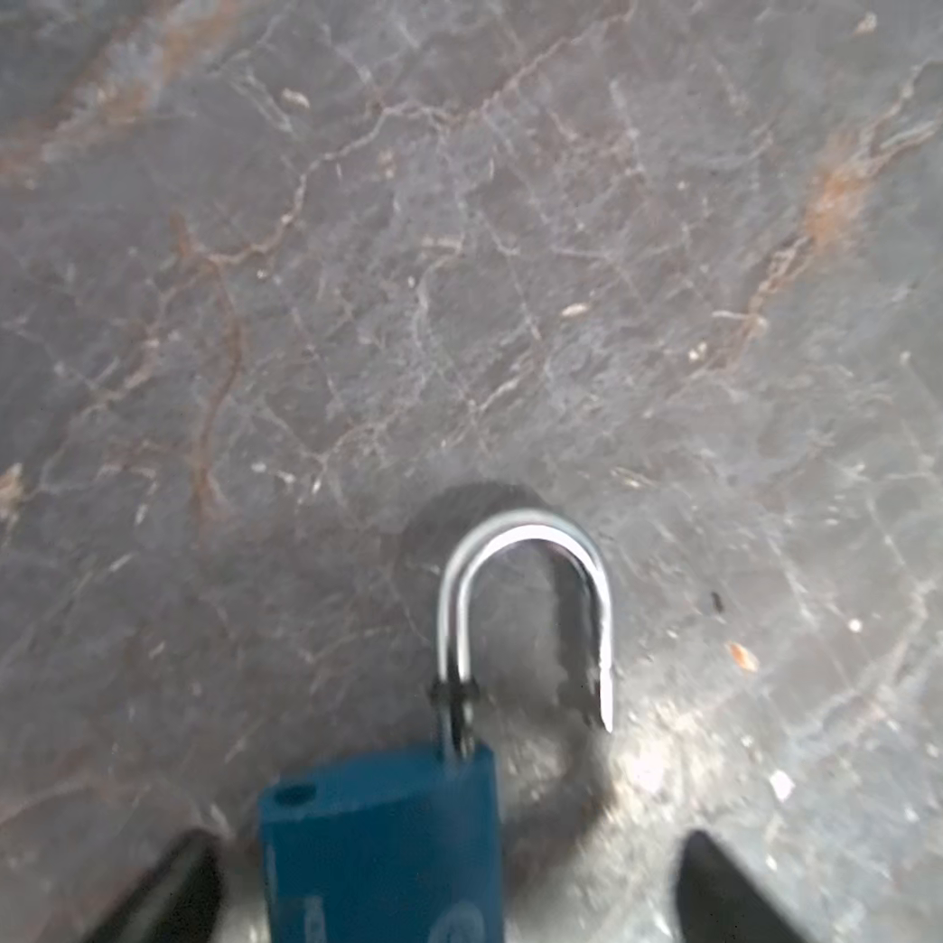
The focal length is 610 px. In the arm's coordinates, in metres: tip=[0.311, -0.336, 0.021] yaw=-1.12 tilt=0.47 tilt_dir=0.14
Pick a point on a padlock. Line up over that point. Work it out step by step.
Padlock: at (378, 901)
Where the gripper would land: (435, 874)
Gap right in the picture: about -0.010 m
Gap up in the picture: about 0.000 m
Picture right, in the arm's axes = (cos(yaw), sin(yaw)) = (cos(-1.12), sin(-1.12)) = (0.436, -0.900)
Picture up, in the arm's axes = (-sin(yaw), cos(yaw)) = (0.900, 0.436)
Move = gap right * picture right + gap up * picture up = -0.010 * (0.436, -0.900) + 0.000 * (0.900, 0.436) = (-0.004, 0.009) m
New position = tip + move = (0.311, -0.336) + (-0.004, 0.009) = (0.307, -0.327) m
Length of the move = sqrt((-0.004)^2 + 0.009^2) = 0.010 m
Lined up to begin with (within 0.02 m)? 0.010 < 0.02, so yes
